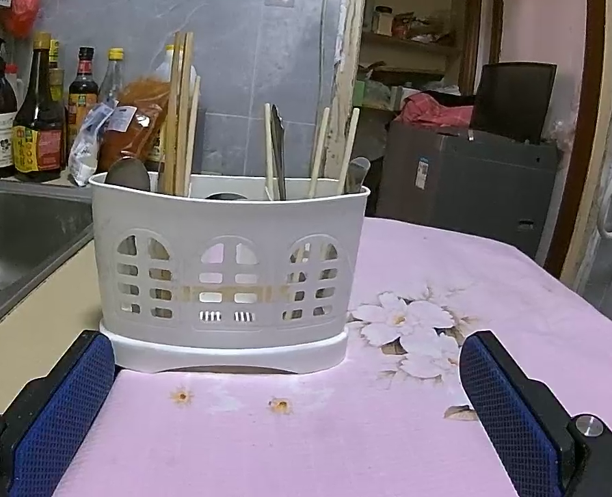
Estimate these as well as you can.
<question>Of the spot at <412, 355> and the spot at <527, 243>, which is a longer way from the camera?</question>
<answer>The spot at <527, 243>.</answer>
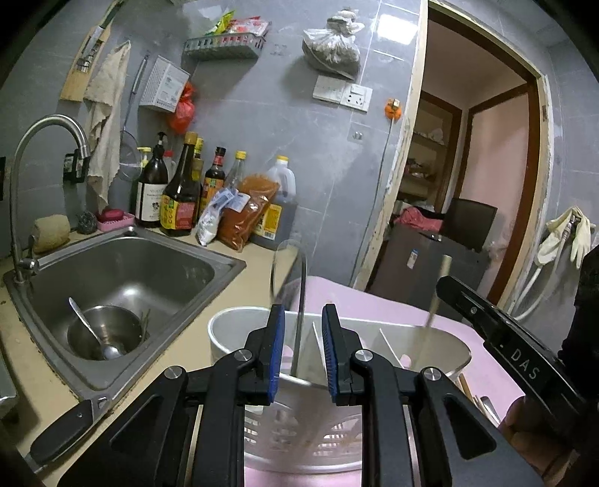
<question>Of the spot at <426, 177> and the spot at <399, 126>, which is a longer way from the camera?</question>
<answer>The spot at <426, 177>.</answer>
